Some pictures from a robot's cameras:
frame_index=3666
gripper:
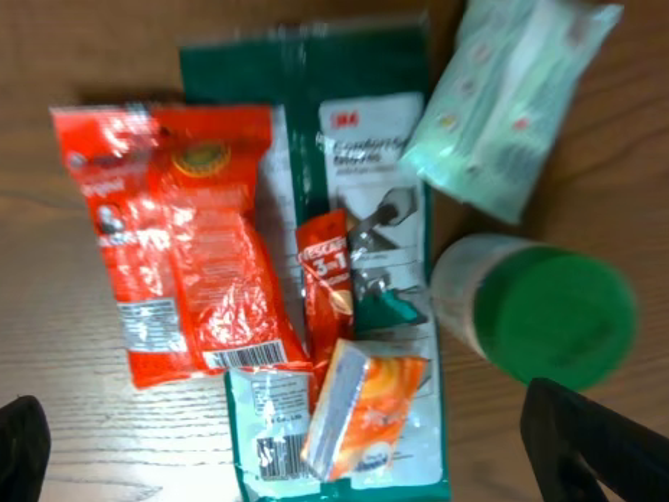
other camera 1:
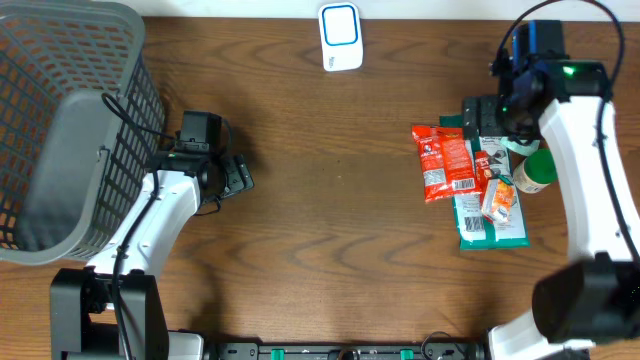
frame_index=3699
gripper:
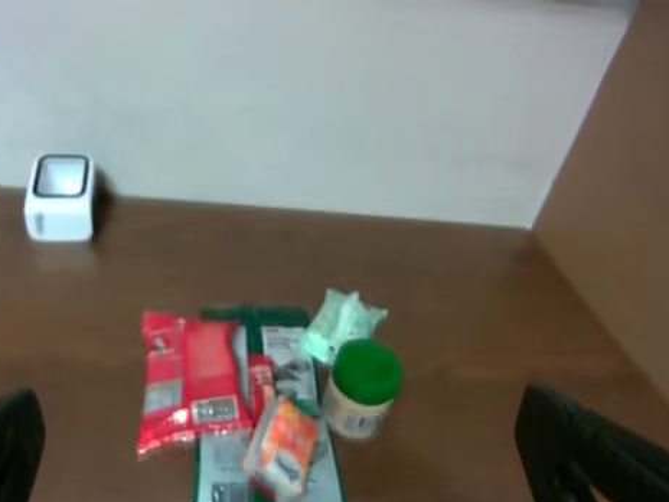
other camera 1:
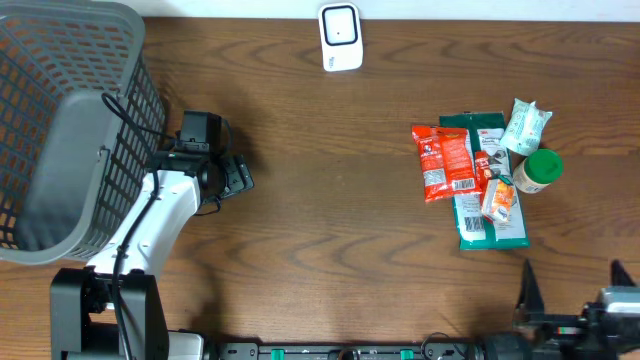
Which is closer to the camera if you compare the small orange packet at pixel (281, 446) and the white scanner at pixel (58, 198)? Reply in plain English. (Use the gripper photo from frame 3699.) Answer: Should be the small orange packet.
